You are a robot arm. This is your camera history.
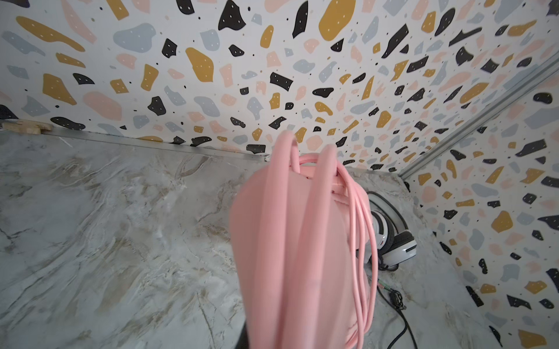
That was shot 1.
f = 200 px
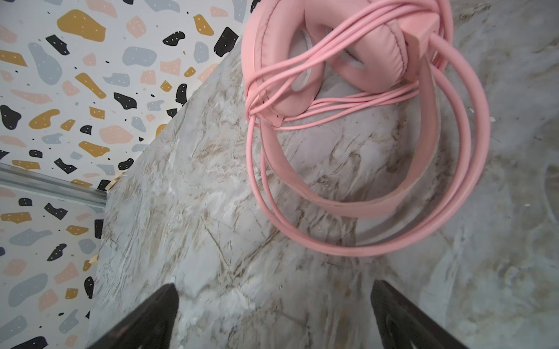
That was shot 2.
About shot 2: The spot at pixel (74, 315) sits 409mm from the camera.
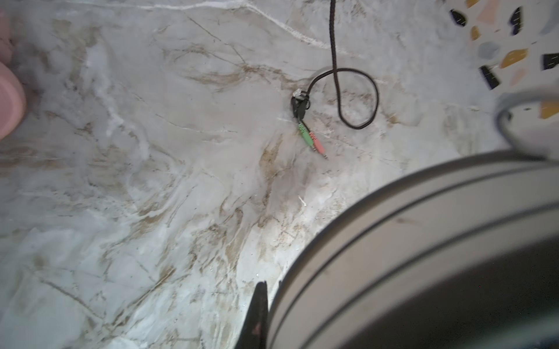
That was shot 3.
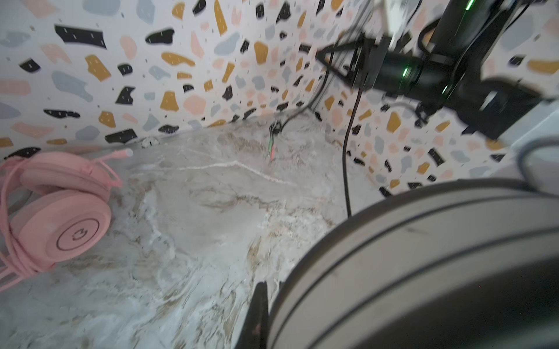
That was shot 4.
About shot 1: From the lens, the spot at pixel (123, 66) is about 334mm away.
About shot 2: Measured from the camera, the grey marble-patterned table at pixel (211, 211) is 275mm away.
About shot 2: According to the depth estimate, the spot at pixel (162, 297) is 79mm from the camera.
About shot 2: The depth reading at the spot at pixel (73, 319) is 405mm.
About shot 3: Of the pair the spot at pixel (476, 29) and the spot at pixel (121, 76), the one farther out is the spot at pixel (476, 29).
